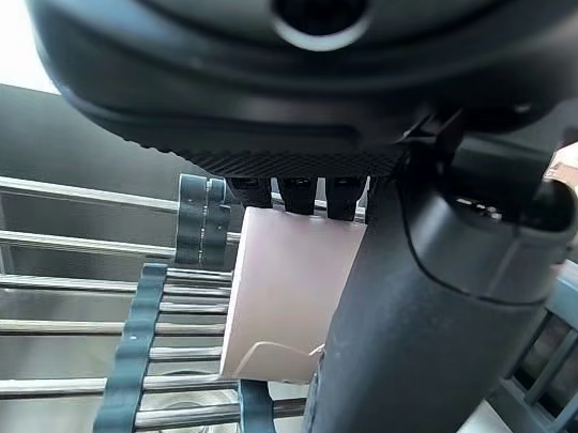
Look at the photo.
Question: Estimate how far from the lens point (514,197) is.
A. 9.9cm
B. 15.9cm
C. 6.2cm
D. 25.6cm
Answer: C. 6.2cm

Question: depth from camera for point (508,277)
A. 10.8cm
B. 6.0cm
C. 3.3cm
D. 1.9cm
Answer: B. 6.0cm

Question: Could you estimate how far point (540,191) is from the camera?
A. 6.3cm
B. 11.9cm
Answer: A. 6.3cm

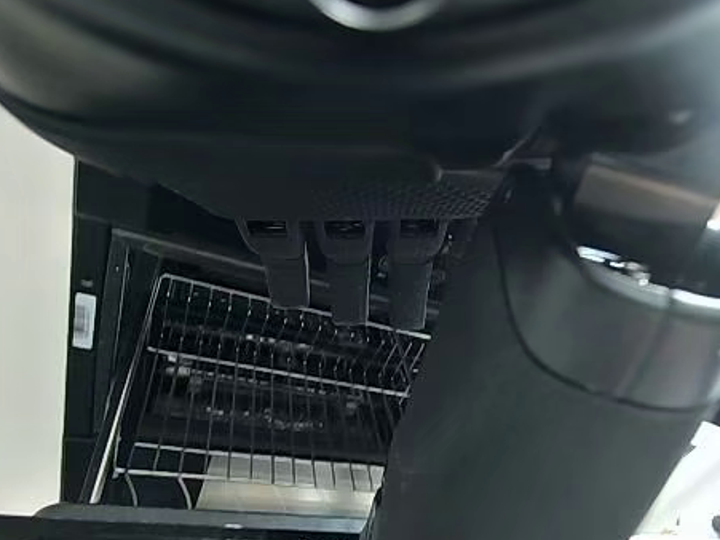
Question: Estimate how far from the lens point (382,526) is.
A. 2.8cm
B. 5.2cm
C. 9.6cm
Answer: C. 9.6cm

Question: depth from camera for point (168,301)
A. 48.3cm
B. 79.8cm
Answer: A. 48.3cm

Question: Could you estimate how far point (489,358) is from the camera?
A. 30.7cm
B. 7.0cm
C. 14.6cm
D. 3.3cm
Answer: B. 7.0cm

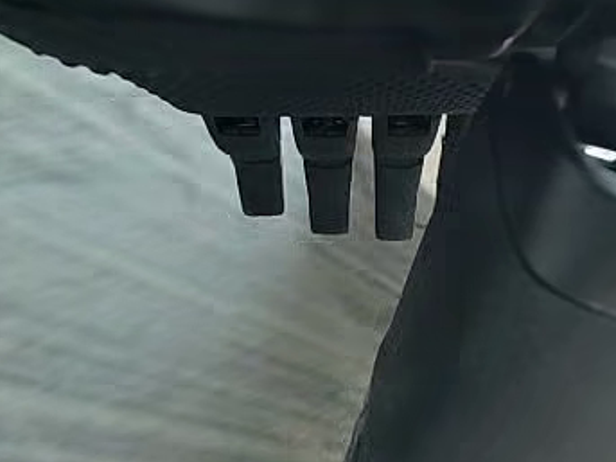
Question: Estimate how far from the lens point (543,69) is.
A. 27.0cm
B. 5.7cm
C. 12.4cm
Answer: B. 5.7cm

Question: depth from camera for point (331,110)
A. 17.6cm
B. 8.7cm
Answer: B. 8.7cm

Question: Could you estimate how far point (255,304) is from the camera?
A. 180.2cm
B. 51.1cm
C. 118.4cm
D. 77.8cm
Answer: D. 77.8cm

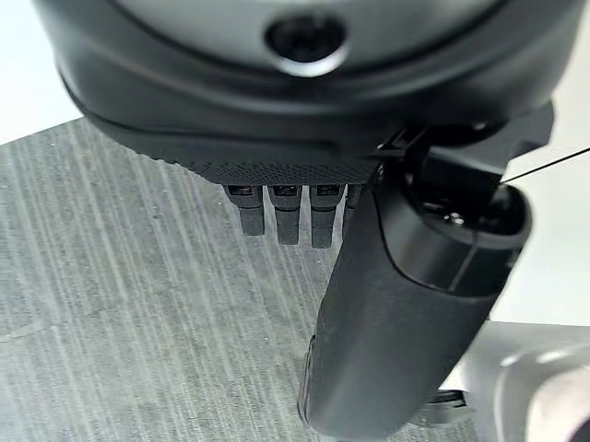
Question: Estimate how far from the lens point (168,366) is.
A. 57.8cm
B. 40.2cm
Answer: A. 57.8cm

Question: depth from camera for point (331,289)
A. 8.4cm
B. 4.4cm
Answer: A. 8.4cm

Question: Could you estimate how far point (49,311) is from the camera?
A. 26.9cm
B. 57.1cm
Answer: B. 57.1cm

